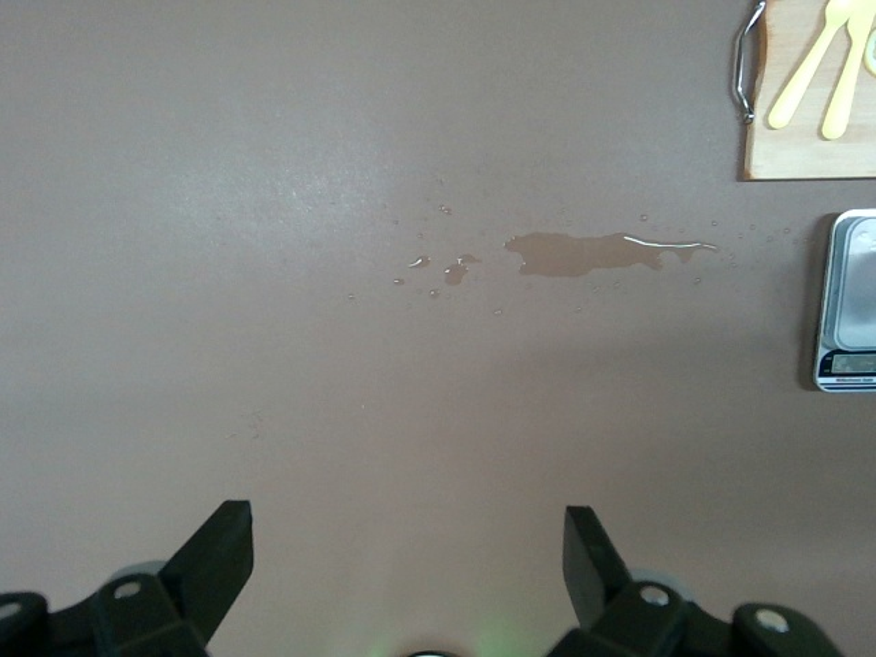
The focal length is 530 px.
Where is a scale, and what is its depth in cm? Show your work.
Location: (846, 329)
Endpoints: (845, 212), (845, 390)
Size in the image = 390 - 212 = 178 px
Physical size ≈ 20.0 cm
Depth = focal length * physical size / size in the image = 530 * 20.0 / 178 = 59.6 cm
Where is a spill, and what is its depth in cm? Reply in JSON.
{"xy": [552, 253], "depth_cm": 59.8}
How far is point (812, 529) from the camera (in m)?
0.658
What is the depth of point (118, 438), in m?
0.658
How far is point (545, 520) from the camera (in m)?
0.666
